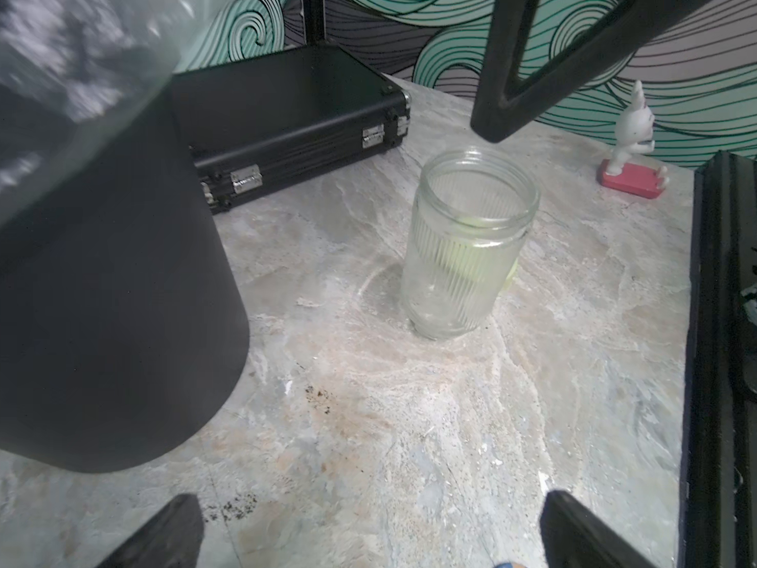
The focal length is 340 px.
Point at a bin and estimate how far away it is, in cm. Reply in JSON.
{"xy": [71, 313], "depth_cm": 14.0}
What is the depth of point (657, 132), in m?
0.54
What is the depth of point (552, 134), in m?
0.51
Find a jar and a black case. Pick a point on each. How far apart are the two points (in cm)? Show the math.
Jar: pixel (465, 245), depth ≈ 22.6 cm
Black case: pixel (290, 127), depth ≈ 39.2 cm
Difference in the image plane ≈ 21.8 cm
Depth difference = 39.2 - 22.6 = 16.6 cm
Total distance = √(difference in the image plane² + depth difference²) = √(21.8² + 16.6²) = 27.4 cm
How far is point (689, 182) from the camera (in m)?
0.46
